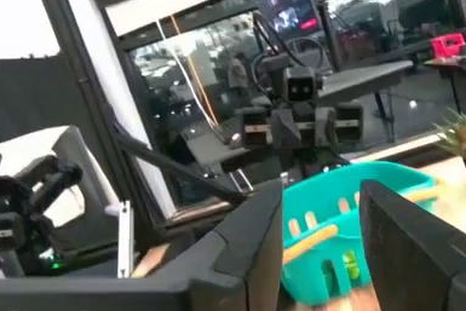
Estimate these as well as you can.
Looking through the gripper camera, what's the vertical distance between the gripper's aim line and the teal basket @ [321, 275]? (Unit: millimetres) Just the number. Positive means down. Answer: 239
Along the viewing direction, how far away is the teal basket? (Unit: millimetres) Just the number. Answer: 421
